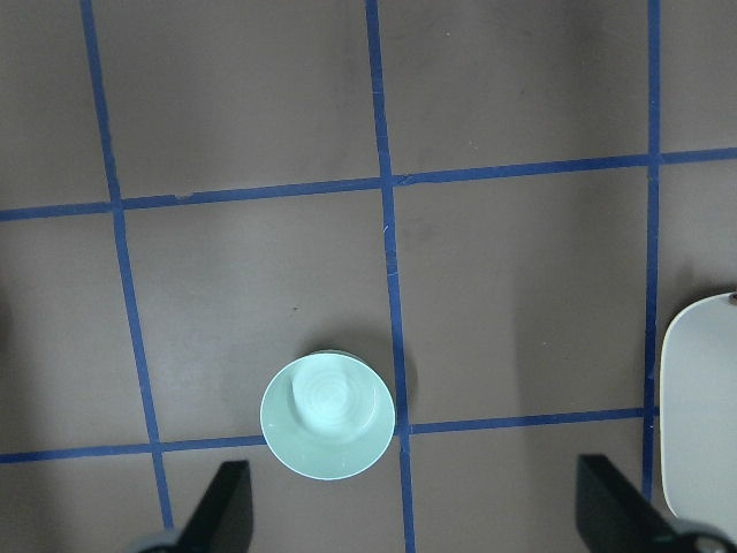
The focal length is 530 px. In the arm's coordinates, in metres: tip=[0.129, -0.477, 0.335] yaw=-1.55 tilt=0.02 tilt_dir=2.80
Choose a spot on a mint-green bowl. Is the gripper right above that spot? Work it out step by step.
Mint-green bowl: at (326, 406)
Going straight down, the gripper lands at: (388, 297)
Offset right in the image ≈ -0.061 m
Offset up in the image ≈ -0.104 m
Image right, in the arm's axes = (cos(yaw), sin(yaw)) = (cos(-1.55), sin(-1.55)) = (0.021, -1.000)
Image up, in the arm's axes = (-sin(yaw), cos(yaw)) = (1.000, 0.021)
Move = offset right × image right + offset up × image up = -0.061 × (0.021, -1.000) + (-0.104) × (1.000, 0.021) = (-0.105, 0.059) m
Target = tip + move = (0.129, -0.477) + (-0.105, 0.059) = (0.024, -0.418) m
Length of the move = √((-0.105)² + 0.059²) = 0.120 m
Lined up (within 0.02 m)? 0.120 ≥ 0.02, so no
